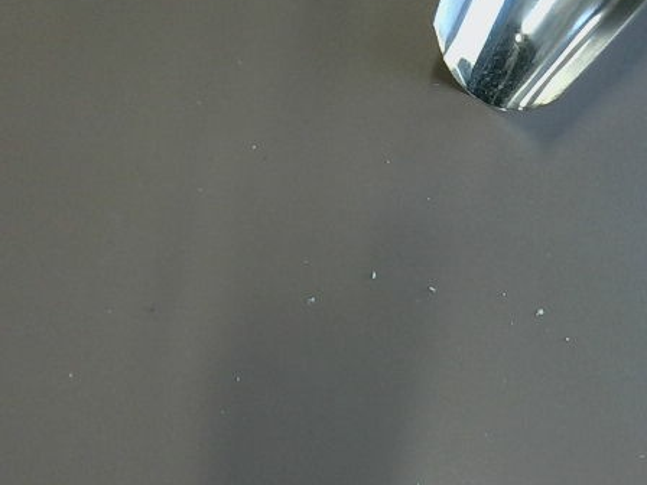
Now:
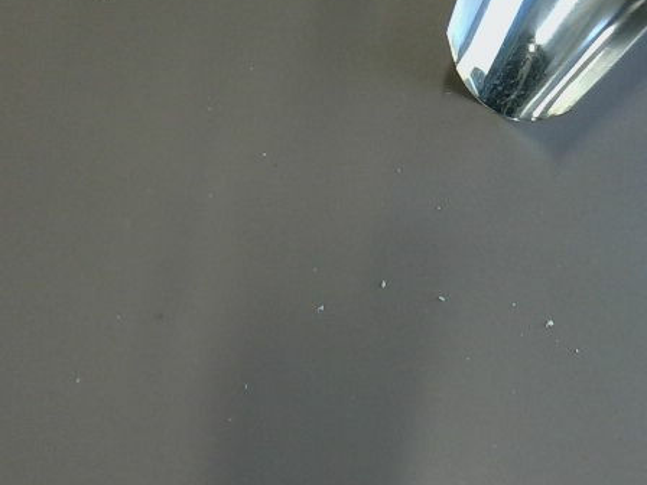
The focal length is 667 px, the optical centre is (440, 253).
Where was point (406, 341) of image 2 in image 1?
[397, 331]
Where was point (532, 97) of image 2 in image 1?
[519, 87]
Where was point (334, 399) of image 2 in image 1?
[326, 390]
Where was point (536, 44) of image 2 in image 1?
[523, 33]
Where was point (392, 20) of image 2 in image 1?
[379, 12]
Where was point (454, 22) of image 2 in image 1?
[440, 13]
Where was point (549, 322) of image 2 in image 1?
[539, 311]
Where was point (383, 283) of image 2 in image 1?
[373, 274]
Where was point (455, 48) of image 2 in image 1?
[442, 38]
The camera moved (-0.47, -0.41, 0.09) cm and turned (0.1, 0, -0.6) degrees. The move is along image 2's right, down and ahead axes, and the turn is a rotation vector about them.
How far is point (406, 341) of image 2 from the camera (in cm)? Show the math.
Same point in image 1: (397, 331)
Lens distortion: small
Without the rotation = (397, 331) rotated by (-0.1, 0, 0.6) degrees = (396, 332)
Shift in x = 396 − 406 = -10 px
Pixels from centre = 396 − 440 = -44 px
Depth = (focal length × move right − pixels from centre × move ahead) / shift = (667 × (-0.47) − (-44) × 0.09) / (-10) = (-313.49 − (-3.96)) / (-10) = -309.53 / (-10) = 31.0 cm
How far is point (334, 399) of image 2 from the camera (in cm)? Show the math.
Same point in image 1: (326, 390)
Lens distortion: small
Without the rotation = (326, 390) rotated by (-0.1, 0, 0.6) degrees = (325, 390)
Shift in x = 325 − 334 = -9 px, too small to triangulate
Depth by eye ≈ 31.6 cm
